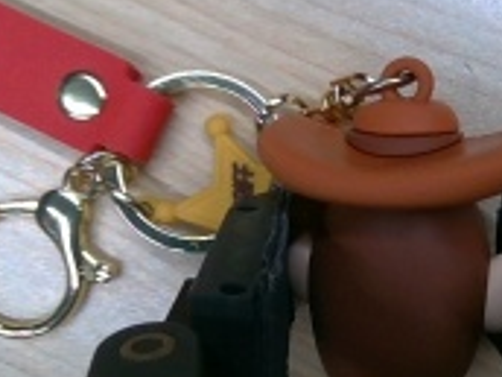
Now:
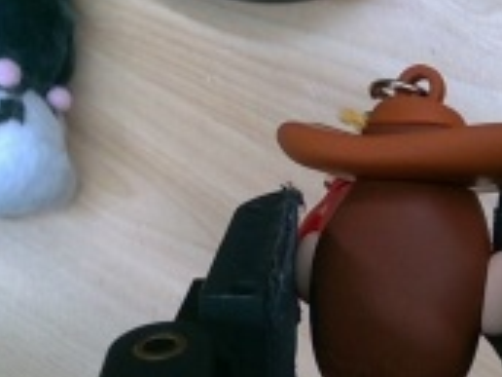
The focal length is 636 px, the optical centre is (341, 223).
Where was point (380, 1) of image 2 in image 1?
out of view
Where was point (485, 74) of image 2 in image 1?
out of view
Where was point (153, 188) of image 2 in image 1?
out of view
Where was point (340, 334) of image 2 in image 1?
on the gripper
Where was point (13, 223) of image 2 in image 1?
out of view
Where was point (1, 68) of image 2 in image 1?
out of view
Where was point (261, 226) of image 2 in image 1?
on the gripper
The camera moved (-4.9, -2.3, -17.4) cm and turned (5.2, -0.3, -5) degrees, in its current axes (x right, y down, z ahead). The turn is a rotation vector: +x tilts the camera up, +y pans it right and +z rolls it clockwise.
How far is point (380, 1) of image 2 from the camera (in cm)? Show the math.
In image 1: out of view, so can't triangulate
Depth by eye ≈ 28.4 cm
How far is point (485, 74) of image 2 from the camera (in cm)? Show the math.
In image 1: out of view, so can't triangulate
Depth by eye ≈ 28.5 cm
